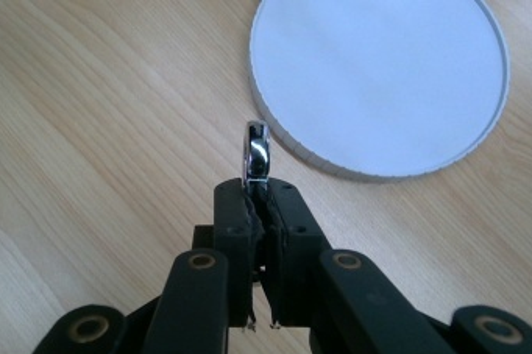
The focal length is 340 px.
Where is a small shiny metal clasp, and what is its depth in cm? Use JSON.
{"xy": [255, 147], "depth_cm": 9.9}
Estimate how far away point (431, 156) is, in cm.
20.7
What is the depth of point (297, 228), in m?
0.080
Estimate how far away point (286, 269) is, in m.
0.077
